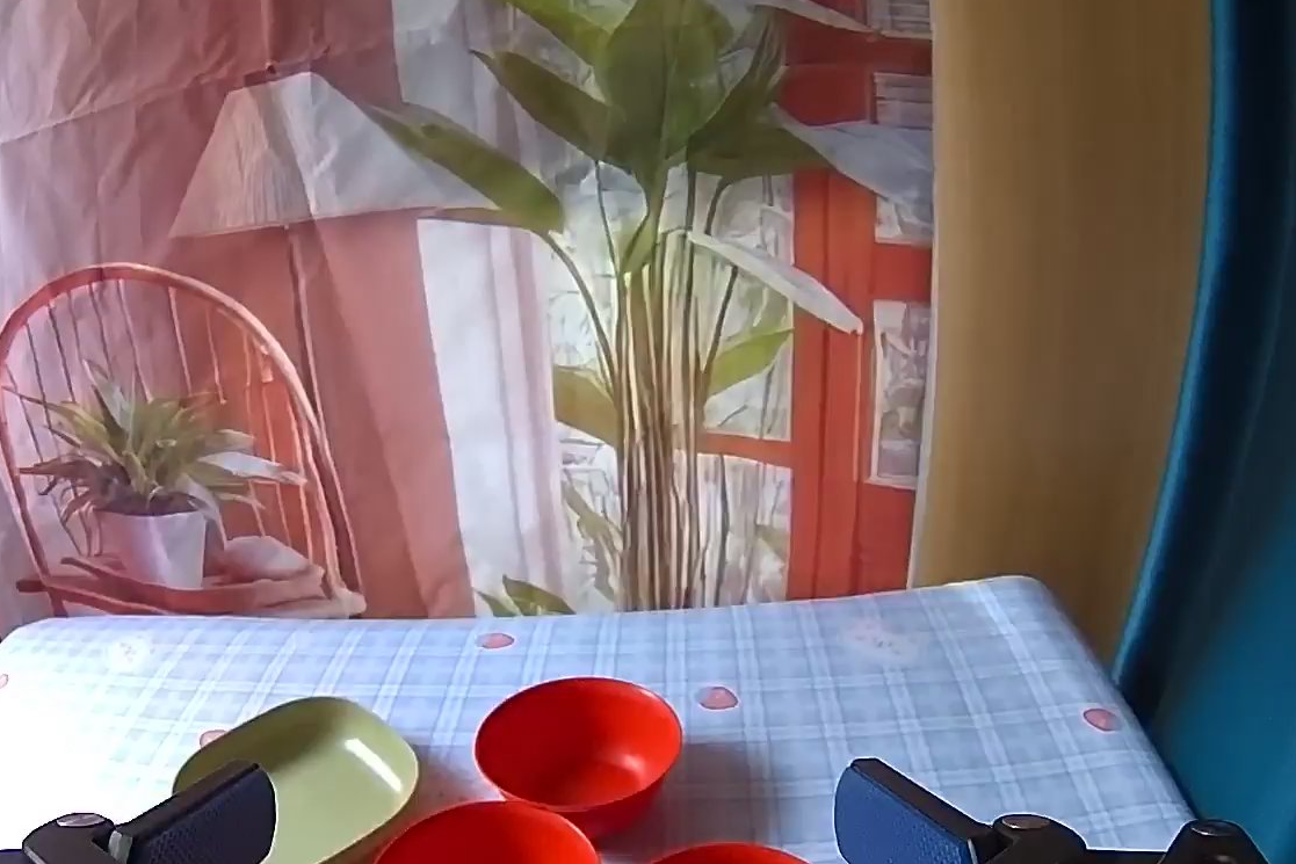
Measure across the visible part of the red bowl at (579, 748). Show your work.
Physical span: about 11.1 cm
Edge pixels: (499, 705), (661, 784)
Span in pixels = sqrt((661 - 499)^2 + (784 - 705)^2) = 180 px
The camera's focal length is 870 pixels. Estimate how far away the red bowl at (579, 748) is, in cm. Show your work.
Depth = focal length * physical span / span in pixels = 870 * 11.1 / 180 = 53.6 cm
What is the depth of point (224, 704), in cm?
63.9
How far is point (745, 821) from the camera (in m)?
0.49
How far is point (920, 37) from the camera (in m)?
0.50
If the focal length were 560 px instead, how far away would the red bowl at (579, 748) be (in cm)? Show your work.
Depth = focal length * physical span / span in pixels = 560 * 11.1 / 180 = 34.5 cm
